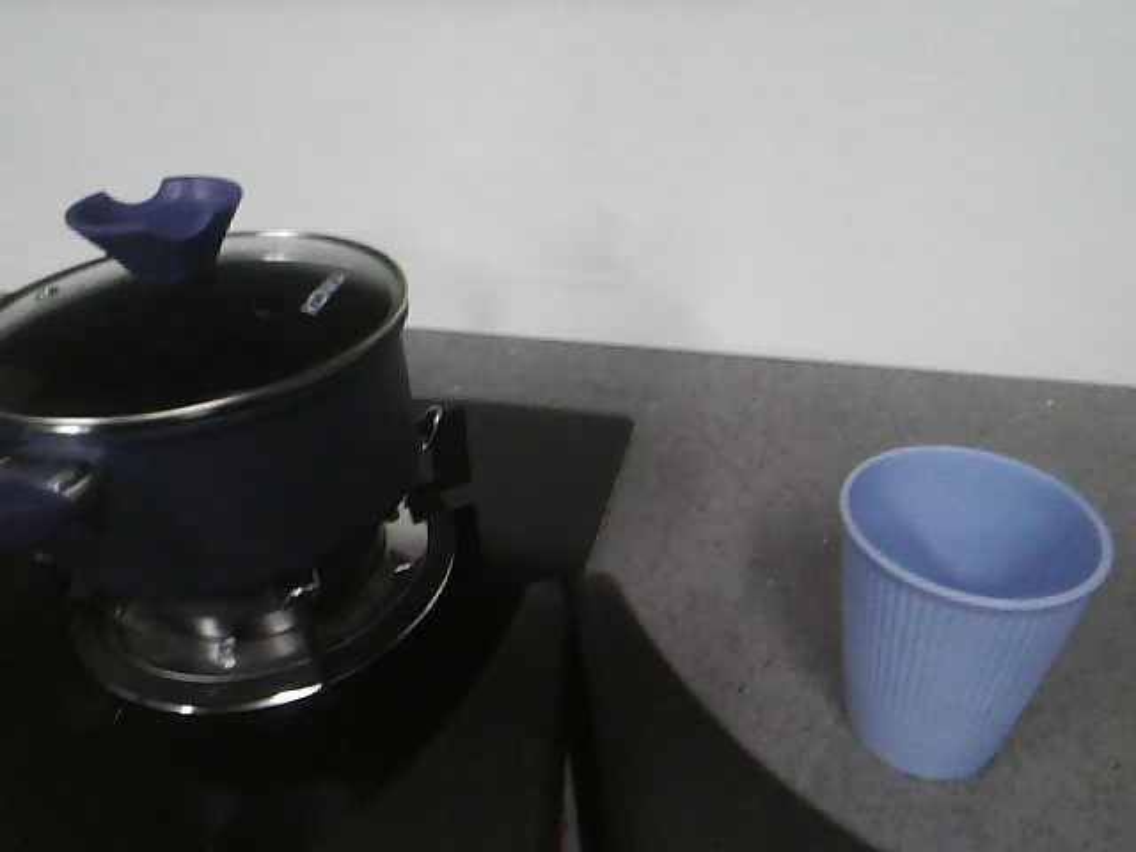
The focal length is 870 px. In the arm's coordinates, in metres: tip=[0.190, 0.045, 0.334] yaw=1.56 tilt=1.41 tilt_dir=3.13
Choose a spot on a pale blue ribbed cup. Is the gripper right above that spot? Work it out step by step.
Pale blue ribbed cup: at (977, 558)
Spot straight below the gripper: below the picture
Error right in the picture ≈ 0.147 m
Error up in the picture ≈ 0.169 m
Picture right, in the arm's axes = (cos(yaw), sin(yaw)) = (cos(1.56), sin(1.56)) = (0.011, 1.000)
Picture up, in the arm's axes = (-sin(yaw), cos(yaw)) = (-1.000, 0.011)
Move = error right · picture right + error up · picture up = 0.147 · (0.011, 1.000) + 0.169 · (-1.000, 0.011) = (-0.167, 0.149) m
New position = tip + move = (0.190, 0.045) + (-0.167, 0.149) = (0.023, 0.194) m
Length of the move = √((-0.167)² + 0.149²) = 0.224 m
Lined up (within 0.02 m)? 0.224 ≥ 0.02, so no
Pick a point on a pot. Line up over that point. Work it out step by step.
Pot: at (210, 430)
Spot straight below the gripper: below the picture
Error right in the picture ≈ -0.123 m
Error up in the picture ≈ 0.167 m
Picture right, in the arm's axes = (cos(yaw), sin(yaw)) = (cos(1.56), sin(1.56)) = (0.011, 1.000)
Picture up, in the arm's axes = (-sin(yaw), cos(yaw)) = (-1.000, 0.011)
Move = error right · picture right + error up · picture up = -0.123 · (0.011, 1.000) + 0.167 · (-1.000, 0.011) = (-0.168, -0.121) m
New position = tip + move = (0.190, 0.045) + (-0.168, -0.121) = (0.022, -0.076) m
Length of the move = √((-0.168)² + (-0.121)²) = 0.207 m
Lined up before the move (within 0.02 m)? 0.207 ≥ 0.02, so no
